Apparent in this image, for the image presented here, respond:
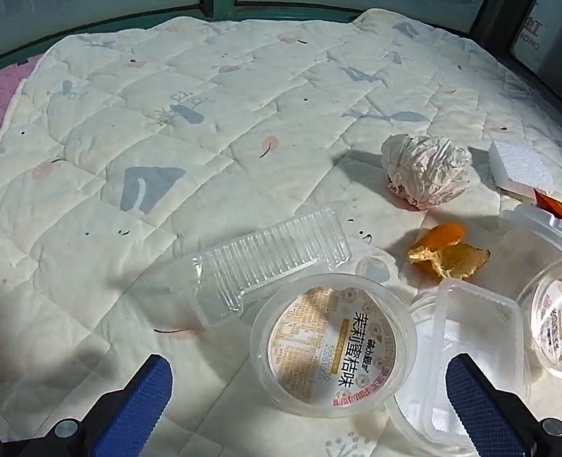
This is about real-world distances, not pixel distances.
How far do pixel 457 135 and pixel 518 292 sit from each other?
0.208 m

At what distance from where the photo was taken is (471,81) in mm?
436

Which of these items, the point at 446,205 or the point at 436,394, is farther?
the point at 446,205

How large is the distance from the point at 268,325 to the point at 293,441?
59 millimetres

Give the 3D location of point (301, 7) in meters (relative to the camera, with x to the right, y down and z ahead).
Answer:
(0.029, -0.395, 0.510)

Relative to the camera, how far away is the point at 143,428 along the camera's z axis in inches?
3.25

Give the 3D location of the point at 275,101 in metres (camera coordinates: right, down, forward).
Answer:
(-0.007, -0.121, 0.305)

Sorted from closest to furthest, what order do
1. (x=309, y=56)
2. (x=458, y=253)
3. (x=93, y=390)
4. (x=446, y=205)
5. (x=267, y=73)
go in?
(x=93, y=390), (x=458, y=253), (x=446, y=205), (x=267, y=73), (x=309, y=56)

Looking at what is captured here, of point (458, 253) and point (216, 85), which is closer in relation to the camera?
point (458, 253)

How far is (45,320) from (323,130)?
0.252 metres

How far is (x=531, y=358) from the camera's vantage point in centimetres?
14.5

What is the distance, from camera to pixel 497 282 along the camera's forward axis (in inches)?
7.48

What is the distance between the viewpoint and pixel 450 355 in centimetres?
16.6

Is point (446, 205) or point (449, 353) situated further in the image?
point (446, 205)

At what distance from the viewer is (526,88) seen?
1.574 feet

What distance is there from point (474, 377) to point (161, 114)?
29.1cm

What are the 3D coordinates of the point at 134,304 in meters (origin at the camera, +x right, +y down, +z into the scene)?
(-0.080, 0.039, 0.169)

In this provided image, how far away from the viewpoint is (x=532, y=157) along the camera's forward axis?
0.881 ft

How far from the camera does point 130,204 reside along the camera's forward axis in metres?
0.210

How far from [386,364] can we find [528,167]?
0.259 meters

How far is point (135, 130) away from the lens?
0.259 metres

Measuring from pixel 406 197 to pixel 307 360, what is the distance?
147 millimetres

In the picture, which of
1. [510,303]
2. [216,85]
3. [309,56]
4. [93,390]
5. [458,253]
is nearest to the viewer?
[93,390]
